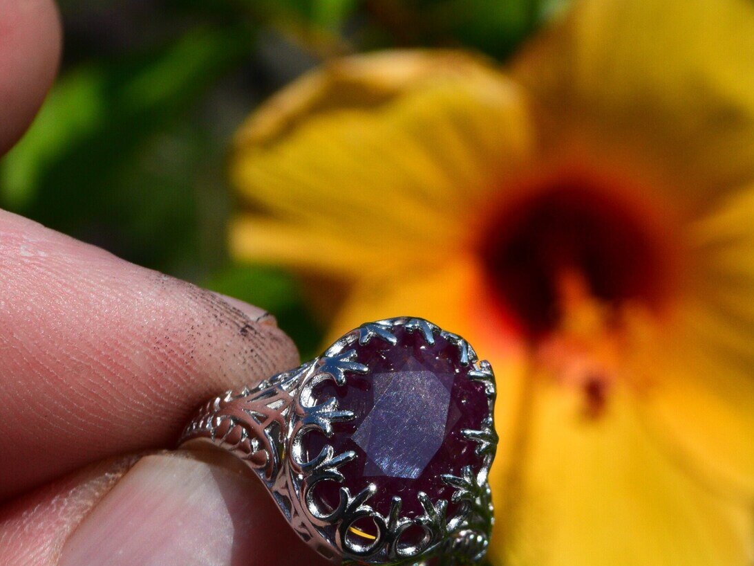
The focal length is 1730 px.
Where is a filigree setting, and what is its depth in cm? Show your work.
Location: (325, 479)
Endpoints: (244, 389), (484, 554)
Apparent size = √((484 − 244)² + (554 − 389)²) = 291 px
Physical size ≈ 1.7 cm
Distance = focal length × physical size / apparent size = 1730 × 1.7 / 291 = 10.1 cm
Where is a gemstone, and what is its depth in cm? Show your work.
Location: (406, 421)
Endpoints: (377, 510), (437, 338)
Apparent size = √((437 − 377)² + (510 − 338)²) = 182 px
Physical size ≈ 1.1 cm
Distance = focal length × physical size / apparent size = 1730 × 1.1 / 182 = 10.5 cm
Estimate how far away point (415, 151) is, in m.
0.12
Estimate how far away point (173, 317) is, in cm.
10.7
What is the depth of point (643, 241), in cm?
13.7
